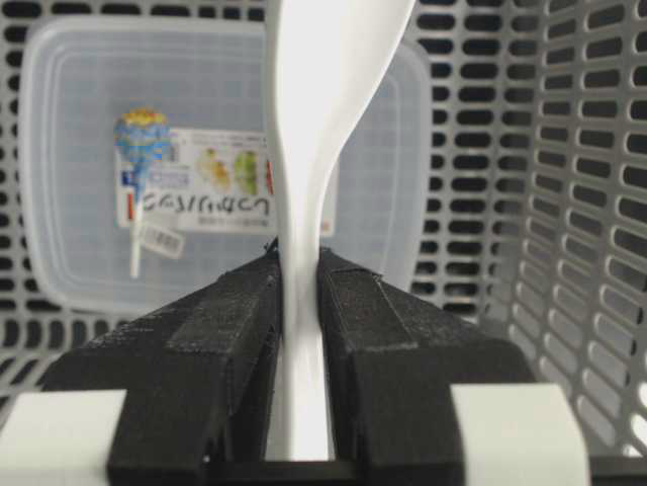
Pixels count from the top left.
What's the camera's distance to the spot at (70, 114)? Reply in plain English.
That's 32.9 centimeters.

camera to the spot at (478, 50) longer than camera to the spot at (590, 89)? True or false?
true

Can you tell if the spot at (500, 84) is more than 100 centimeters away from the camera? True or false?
false

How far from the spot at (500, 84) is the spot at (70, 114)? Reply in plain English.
About 25.0 centimeters.

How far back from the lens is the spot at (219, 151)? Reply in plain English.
About 33.4 centimeters from the camera.

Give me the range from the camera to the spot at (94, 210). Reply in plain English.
34.1 centimeters from the camera.

